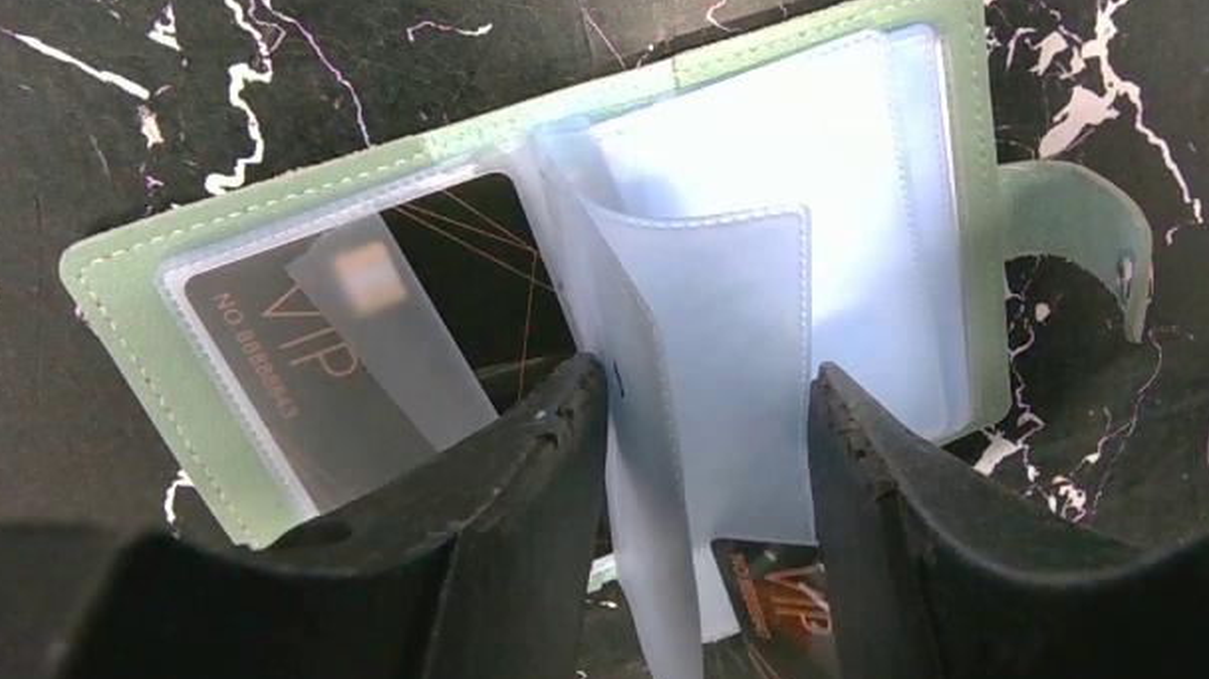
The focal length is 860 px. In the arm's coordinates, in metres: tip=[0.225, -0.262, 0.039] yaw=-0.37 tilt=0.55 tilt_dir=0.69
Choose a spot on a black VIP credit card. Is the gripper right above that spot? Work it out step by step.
Black VIP credit card: pixel (344, 431)
Spot straight below the gripper: (687, 344)
Gap right in the image: about -0.063 m
Gap up in the image: about -0.016 m
Image right, in the arm's axes = (cos(yaw), sin(yaw)) = (cos(-0.37), sin(-0.37)) = (0.932, -0.362)
Image up, in the arm's axes = (-sin(yaw), cos(yaw)) = (0.362, 0.932)
Move = gap right * image right + gap up * image up = -0.063 * (0.932, -0.362) + (-0.016) * (0.362, 0.932) = (-0.065, 0.008) m
New position = tip + move = (0.225, -0.262) + (-0.065, 0.008) = (0.160, -0.254) m
Distance to move = sqrt((-0.065)^2 + 0.008^2) = 0.065 m
Lined up (within 0.02 m)? 0.065 >= 0.02, so no
